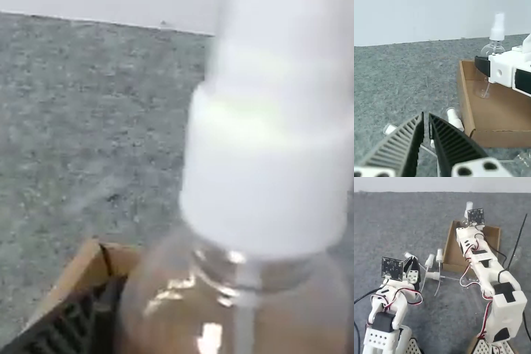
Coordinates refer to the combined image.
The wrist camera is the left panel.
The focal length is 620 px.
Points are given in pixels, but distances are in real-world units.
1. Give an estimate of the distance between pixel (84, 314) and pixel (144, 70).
approx. 21.2 centimeters
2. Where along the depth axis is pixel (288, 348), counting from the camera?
approx. 9.5 centimeters
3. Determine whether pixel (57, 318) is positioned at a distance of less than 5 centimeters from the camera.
no
